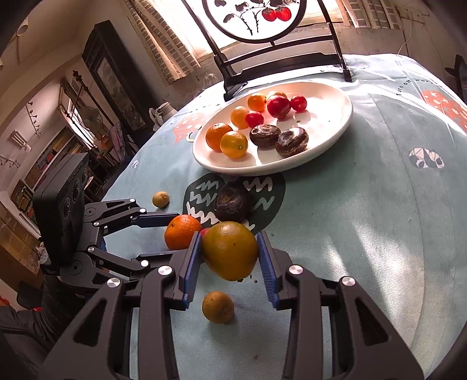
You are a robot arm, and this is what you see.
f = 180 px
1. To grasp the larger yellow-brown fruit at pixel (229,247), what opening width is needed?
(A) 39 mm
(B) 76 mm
A
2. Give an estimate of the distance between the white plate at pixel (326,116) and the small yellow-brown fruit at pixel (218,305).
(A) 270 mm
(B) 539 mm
A
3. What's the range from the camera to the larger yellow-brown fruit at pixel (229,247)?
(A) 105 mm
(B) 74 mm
A
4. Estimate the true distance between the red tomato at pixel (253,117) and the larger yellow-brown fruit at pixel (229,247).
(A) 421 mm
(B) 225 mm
B
